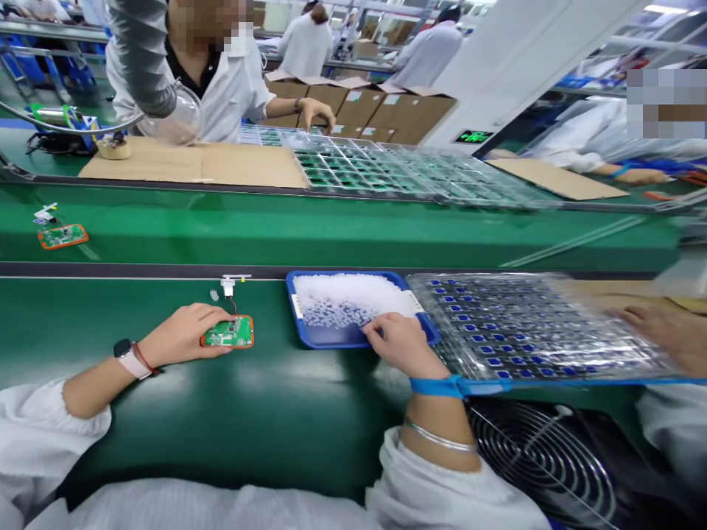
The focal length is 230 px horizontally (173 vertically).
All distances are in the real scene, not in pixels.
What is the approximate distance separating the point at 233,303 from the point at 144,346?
0.503ft

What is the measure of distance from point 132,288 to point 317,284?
369 mm

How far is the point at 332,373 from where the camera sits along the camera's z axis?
371 mm

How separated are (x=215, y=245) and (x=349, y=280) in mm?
625

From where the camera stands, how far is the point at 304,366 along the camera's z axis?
0.355 m

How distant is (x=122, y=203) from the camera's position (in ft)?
1.603

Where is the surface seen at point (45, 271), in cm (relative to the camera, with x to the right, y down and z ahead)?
(-57.8, 2.0, 24.5)

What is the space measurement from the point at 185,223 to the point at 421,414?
33.23 inches

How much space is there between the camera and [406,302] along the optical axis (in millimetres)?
495

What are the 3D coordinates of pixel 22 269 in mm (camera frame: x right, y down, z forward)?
(-616, 13, 221)

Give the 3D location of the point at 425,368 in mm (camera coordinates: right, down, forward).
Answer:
(74, 159, 341)

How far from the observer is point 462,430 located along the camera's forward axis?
0.322m

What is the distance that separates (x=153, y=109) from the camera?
325mm

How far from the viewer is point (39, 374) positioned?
0.826 ft

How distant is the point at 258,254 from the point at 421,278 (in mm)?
665

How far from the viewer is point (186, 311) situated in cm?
26.0

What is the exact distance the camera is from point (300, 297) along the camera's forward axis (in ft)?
1.333

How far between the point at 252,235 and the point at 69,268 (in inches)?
24.17
